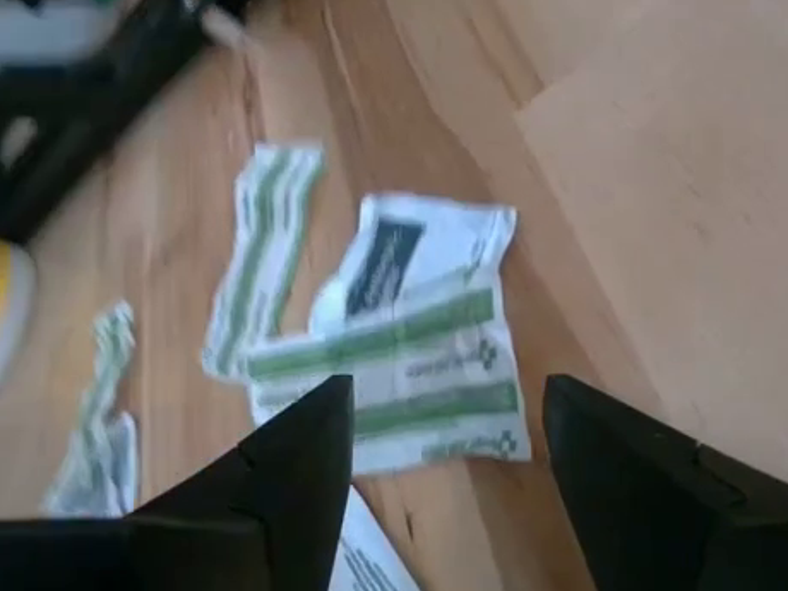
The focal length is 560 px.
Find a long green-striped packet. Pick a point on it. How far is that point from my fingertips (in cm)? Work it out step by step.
Where the fingertips would meet: at (455, 393), depth ≈ 10.9 cm
Long green-striped packet: at (425, 353), depth ≈ 13.4 cm
Ahead = object depth - fingertip depth = 13.4 - 10.9 = 2.5 cm
Right of the fingertips ≈ -0.5 cm
Down from the fingertips ≈ -0.5 cm
Distance = √(ahead² + right² + down²) = √(2.5² + (-0.5)² + (-0.5)²) = 2.6 cm
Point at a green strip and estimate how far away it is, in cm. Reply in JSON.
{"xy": [465, 310], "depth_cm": 13.1}
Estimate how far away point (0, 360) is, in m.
0.31
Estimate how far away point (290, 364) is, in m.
0.17
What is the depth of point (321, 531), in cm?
7.9
